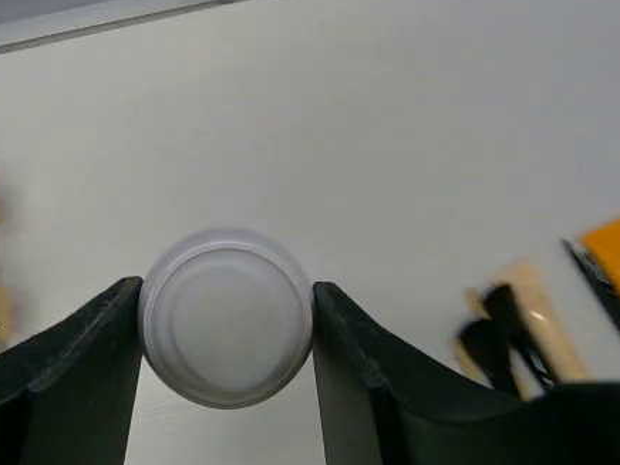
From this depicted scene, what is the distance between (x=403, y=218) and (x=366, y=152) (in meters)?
0.058

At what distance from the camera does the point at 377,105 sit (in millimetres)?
444

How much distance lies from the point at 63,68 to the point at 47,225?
13.1 centimetres

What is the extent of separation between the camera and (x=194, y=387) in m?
0.119

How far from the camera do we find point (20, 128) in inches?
16.21

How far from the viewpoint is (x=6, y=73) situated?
0.423m

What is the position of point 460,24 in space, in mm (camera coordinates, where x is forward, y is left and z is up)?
(469, -123, 171)

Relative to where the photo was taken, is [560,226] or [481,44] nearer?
[560,226]

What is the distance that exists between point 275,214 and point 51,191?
170mm

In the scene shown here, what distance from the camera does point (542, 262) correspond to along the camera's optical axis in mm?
425

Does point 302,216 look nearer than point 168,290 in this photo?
No

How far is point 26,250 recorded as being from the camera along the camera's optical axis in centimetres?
38.9

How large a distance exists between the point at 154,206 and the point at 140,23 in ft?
0.532

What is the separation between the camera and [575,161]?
0.448m

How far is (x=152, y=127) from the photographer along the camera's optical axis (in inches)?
16.62

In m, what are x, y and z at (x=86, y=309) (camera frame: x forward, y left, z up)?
(0.112, 0.047, -0.016)

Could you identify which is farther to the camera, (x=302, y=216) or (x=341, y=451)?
(x=302, y=216)

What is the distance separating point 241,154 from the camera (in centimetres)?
42.3

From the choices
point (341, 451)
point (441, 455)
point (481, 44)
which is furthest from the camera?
point (481, 44)

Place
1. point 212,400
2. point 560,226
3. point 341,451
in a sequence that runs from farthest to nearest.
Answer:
point 560,226 > point 212,400 > point 341,451

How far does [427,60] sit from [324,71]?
0.084 m

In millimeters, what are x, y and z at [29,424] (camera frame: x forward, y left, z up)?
(66, 35, -24)

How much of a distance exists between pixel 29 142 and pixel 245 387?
0.370 m
